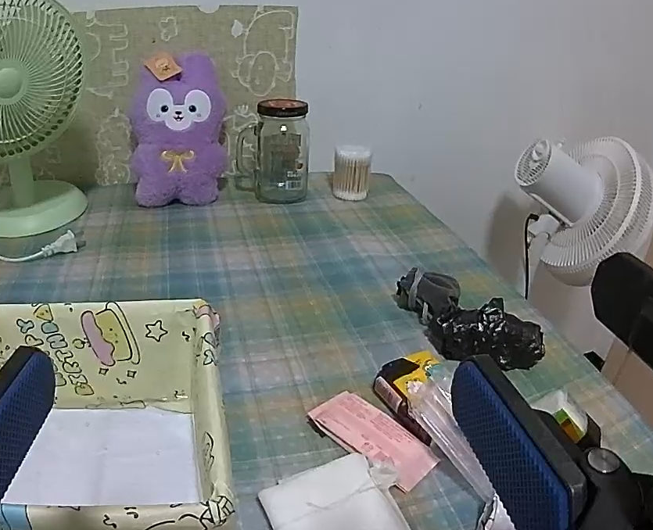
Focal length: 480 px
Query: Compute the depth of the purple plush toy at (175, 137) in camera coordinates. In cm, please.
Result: 61.7 centimetres
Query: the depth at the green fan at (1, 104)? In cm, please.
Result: 42.0 centimetres
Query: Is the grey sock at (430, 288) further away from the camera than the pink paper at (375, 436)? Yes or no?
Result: yes
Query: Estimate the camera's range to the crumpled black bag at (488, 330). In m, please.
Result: 0.396 metres
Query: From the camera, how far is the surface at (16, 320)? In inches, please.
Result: 10.1 inches
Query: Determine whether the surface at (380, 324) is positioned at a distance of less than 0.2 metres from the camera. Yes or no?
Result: no
